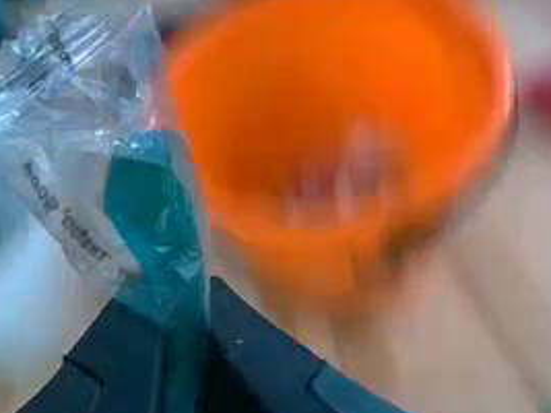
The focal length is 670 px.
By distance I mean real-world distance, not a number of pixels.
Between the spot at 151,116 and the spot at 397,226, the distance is 20.9 centimetres.
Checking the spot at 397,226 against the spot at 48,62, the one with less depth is the spot at 48,62.
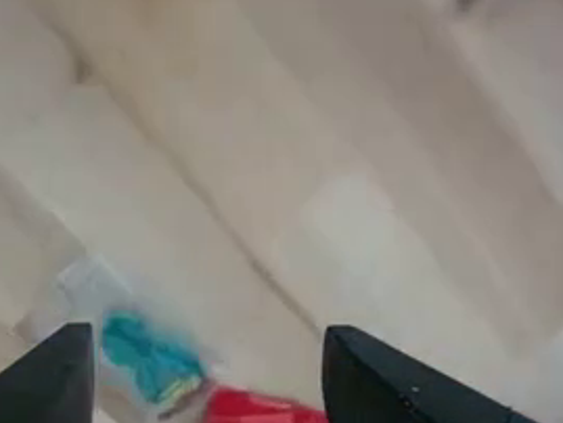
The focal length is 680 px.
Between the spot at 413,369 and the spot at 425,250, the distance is 16.2 centimetres.
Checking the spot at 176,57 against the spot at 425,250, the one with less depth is the spot at 176,57.
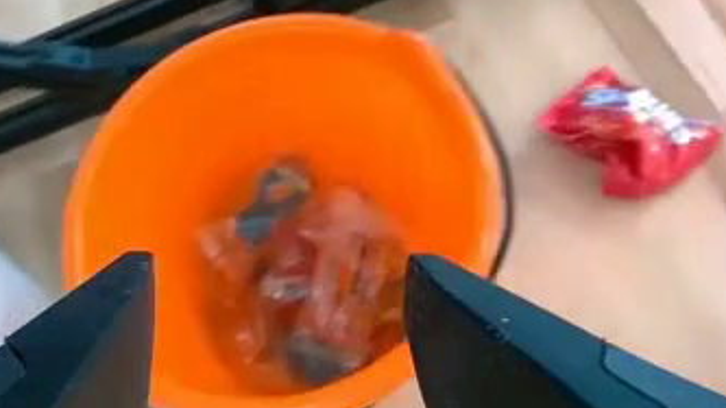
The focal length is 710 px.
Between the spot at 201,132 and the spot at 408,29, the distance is 17.9 centimetres.
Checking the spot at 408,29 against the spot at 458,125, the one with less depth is the spot at 458,125.
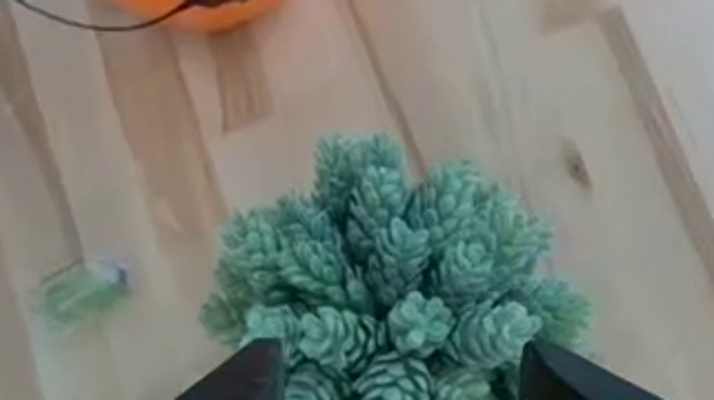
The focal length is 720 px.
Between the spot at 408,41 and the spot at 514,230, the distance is 15.5 centimetres.
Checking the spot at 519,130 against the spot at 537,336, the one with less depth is the spot at 537,336.
